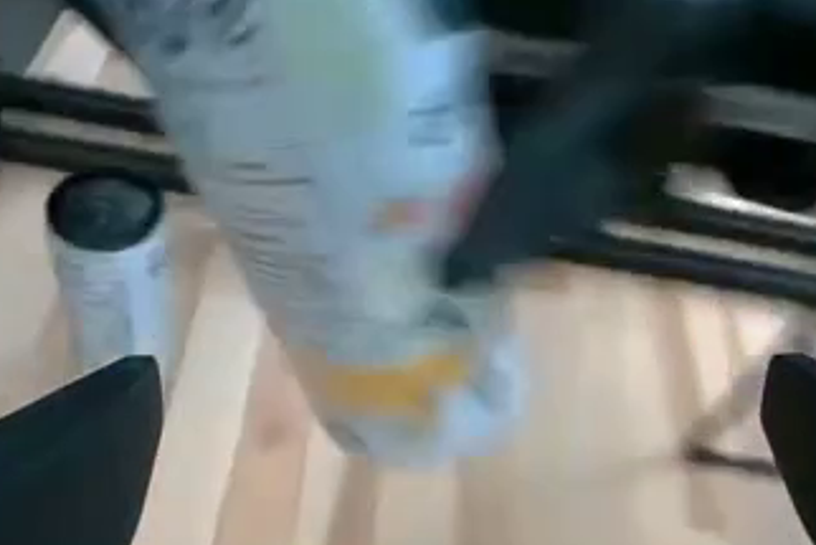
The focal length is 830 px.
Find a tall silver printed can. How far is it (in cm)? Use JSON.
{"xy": [107, 209], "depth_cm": 39.1}
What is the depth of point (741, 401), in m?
0.578
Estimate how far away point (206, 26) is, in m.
0.121
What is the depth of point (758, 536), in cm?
51.3
